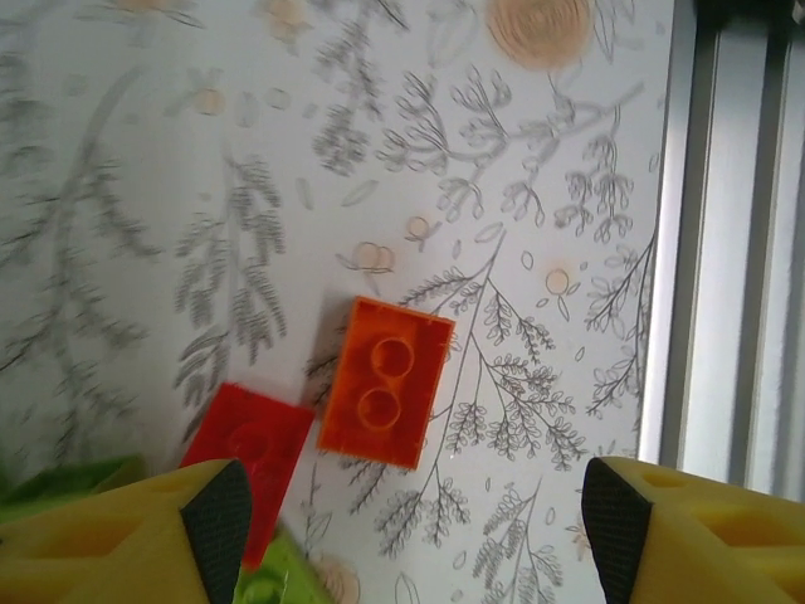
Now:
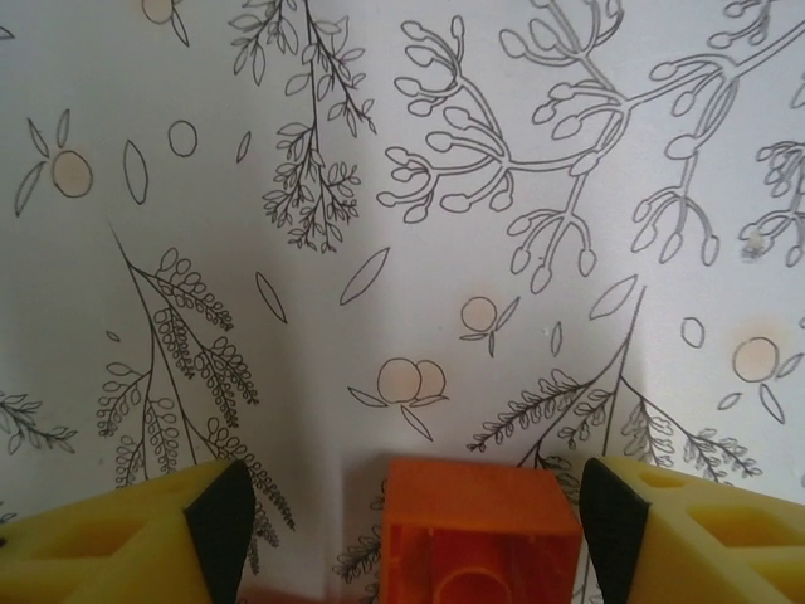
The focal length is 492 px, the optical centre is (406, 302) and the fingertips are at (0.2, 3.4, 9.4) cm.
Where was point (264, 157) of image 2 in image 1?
[319, 119]
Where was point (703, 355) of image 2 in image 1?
[531, 274]
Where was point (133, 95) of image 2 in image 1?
[256, 70]
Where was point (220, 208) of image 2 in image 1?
[289, 139]
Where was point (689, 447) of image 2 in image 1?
[519, 326]
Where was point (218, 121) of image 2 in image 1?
[299, 94]
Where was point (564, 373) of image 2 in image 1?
[458, 269]
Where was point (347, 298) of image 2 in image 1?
[347, 203]
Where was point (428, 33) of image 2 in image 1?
[416, 80]
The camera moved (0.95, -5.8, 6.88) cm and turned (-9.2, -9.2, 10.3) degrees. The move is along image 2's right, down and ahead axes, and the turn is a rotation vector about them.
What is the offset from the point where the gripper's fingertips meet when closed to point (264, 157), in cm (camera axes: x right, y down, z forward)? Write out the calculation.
In image 1: (319, 119)
Lens distortion: small
Without the rotation = (319, 119) rotated by (9.2, 9.2, -10.3) degrees = (355, 41)
Parallax in y = 41 - 157 = -116 px
Pixels from centre = 41 - 302 = -261 px
Depth = (focal length × move down - pixels from centre × move ahead) / parallax = (492 × (-5.8) - (-261) × 6.88) / (-116) = (-2853.6 - (-1795.68)) / (-116) = -1057.92 / (-116) = 9.1 cm
Right of the camera = (x - centre x) × depth / focal length = (264 - 406) × 9.1 / 492 = -2.6 cm
Down from the camera = (y - centre y) × depth / focal length = (157 - 302) × 9.1 / 492 = -2.7 cm
From the fingertips = (right, down, depth) - fingertips = (-2.6, -2.7, 9.1) - (0.2, 3.4, 9.4) = (-2.8, -6.1, -0.3) cm
Between the fingers? no
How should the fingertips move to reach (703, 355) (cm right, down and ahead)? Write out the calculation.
In image 1: (531, 274)
Lens distortion: small
Without the rotation = (531, 274) rotated by (9.2, 9.2, -10.3) degrees = (609, 158)
Parallax in y = 158 - 355 = -197 px
Pixels from centre = 158 - 302 = -144 px
Depth = (focal length × move down - pixels from centre × move ahead) / parallax = (492 × (-5.8) - (-144) × 6.88) / (-197) = (-2853.6 - (-990.72)) / (-197) = -1862.88 / (-197) = 9.5 cm
Right of the camera = (x - centre x) × depth / focal length = (703 - 406) × 9.5 / 492 = 5.7 cm
Down from the camera = (y - centre y) × depth / focal length = (355 - 302) × 9.5 / 492 = 1.0 cm
From the fingertips = (right, down, depth) - fingertips = (5.7, 1.0, 9.5) - (0.2, 3.4, 9.4) = (5.5, -2.4, 0.1) cm
Between the fingers? no
